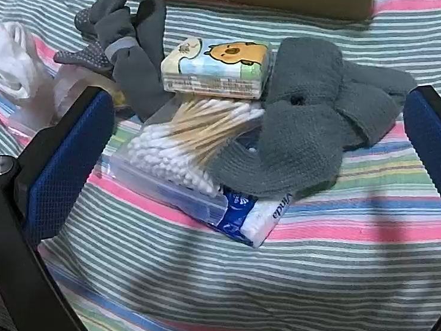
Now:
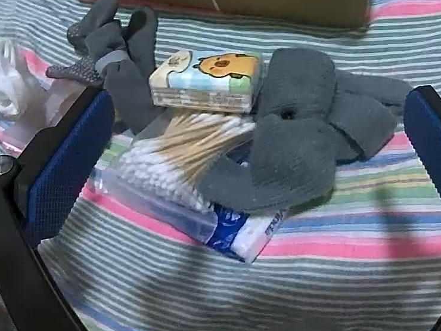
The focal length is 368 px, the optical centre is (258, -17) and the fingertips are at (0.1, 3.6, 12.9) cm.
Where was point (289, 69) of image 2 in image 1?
[297, 58]
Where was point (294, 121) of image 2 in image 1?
[304, 107]
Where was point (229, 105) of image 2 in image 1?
[239, 91]
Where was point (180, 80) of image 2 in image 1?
[192, 66]
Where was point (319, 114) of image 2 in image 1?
[327, 101]
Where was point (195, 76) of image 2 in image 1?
[207, 62]
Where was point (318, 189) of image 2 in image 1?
[326, 173]
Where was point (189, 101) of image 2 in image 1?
[200, 87]
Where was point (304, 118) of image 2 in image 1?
[313, 104]
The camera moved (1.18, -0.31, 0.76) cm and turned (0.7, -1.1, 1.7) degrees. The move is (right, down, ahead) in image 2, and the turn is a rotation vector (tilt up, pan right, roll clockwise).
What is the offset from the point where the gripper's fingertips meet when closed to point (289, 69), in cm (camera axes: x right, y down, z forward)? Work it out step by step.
Same point in image 1: (297, 58)
Lens distortion: small
Without the rotation = (297, 58) rotated by (-0.7, 1.1, -1.7) degrees = (307, 62)
Shift in x = 307 - 289 = 18 px
Pixels from centre = 307 - 258 = 49 px
Depth = (focal length × move right - pixels from centre × move ahead) / shift = (368 × 1.18 - 49 × 0.76) / 18 = (434.24 - 37.24) / 18 = 397 / 18 = 22.1 cm
Right of the camera = (x - centre x) × depth / focal length = (289 - 258) × 22.1 / 368 = 1.9 cm
Down from the camera = (y - centre y) × depth / focal length = (69 - (-17)) × 22.1 / 368 = 5.2 cm
From the fingertips = (right, down, depth) - fingertips = (1.9, 5.2, 22.1) - (0.1, 3.6, 12.9) = (1.8, 1.6, 9.2) cm
If I closed now, would that point be between the fingertips? no
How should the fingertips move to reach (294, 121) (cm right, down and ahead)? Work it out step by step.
Same point in image 1: (304, 107)
Lens distortion: small
Without the rotation = (304, 107) rotated by (-0.7, 1.1, -1.7) degrees = (315, 111)
Shift in x = 315 - 294 = 21 px
Pixels from centre = 315 - 258 = 57 px
Depth = (focal length × move right - pixels from centre × move ahead) / shift = (368 × 1.18 - 57 × 0.76) / 21 = (434.24 - 43.32) / 21 = 390.92 / 21 = 18.6 cm
Right of the camera ≈ 1.9 cm
Down from the camera ≈ 7.4 cm
From the fingertips = (right, down, depth) - fingertips = (1.9, 7.4, 18.6) - (0.1, 3.6, 12.9) = (1.8, 3.8, 5.7) cm
If I closed now, would that point be between the fingertips? no
